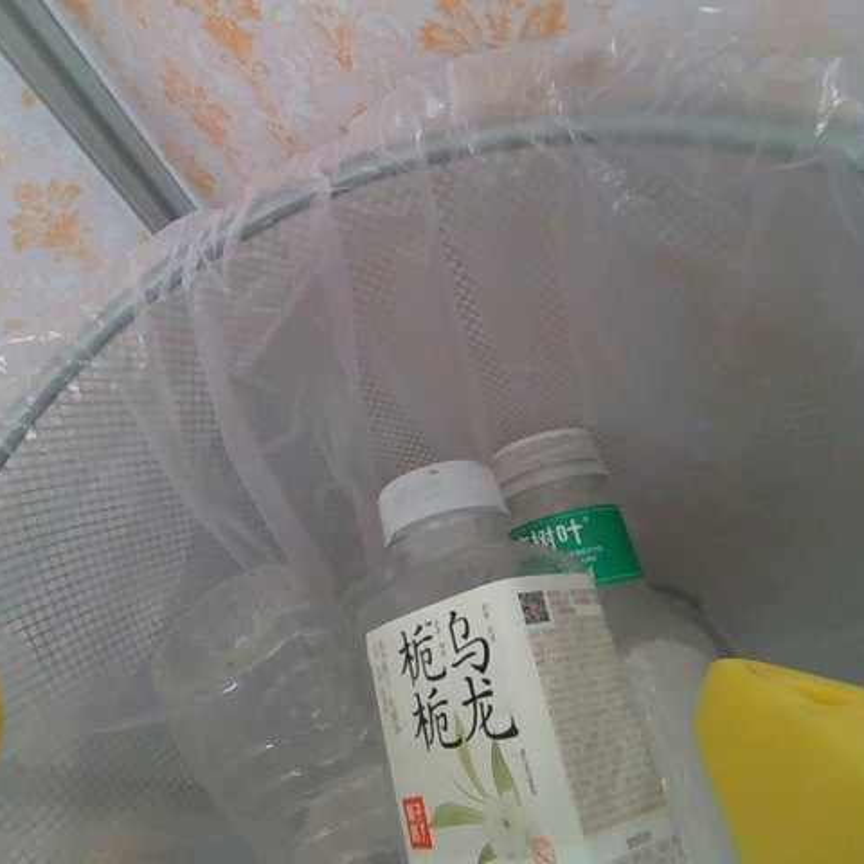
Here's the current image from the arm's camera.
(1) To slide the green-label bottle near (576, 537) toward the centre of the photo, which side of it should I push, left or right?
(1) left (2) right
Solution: 2
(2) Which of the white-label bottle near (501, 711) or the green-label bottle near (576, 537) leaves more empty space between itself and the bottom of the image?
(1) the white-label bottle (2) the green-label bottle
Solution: 2
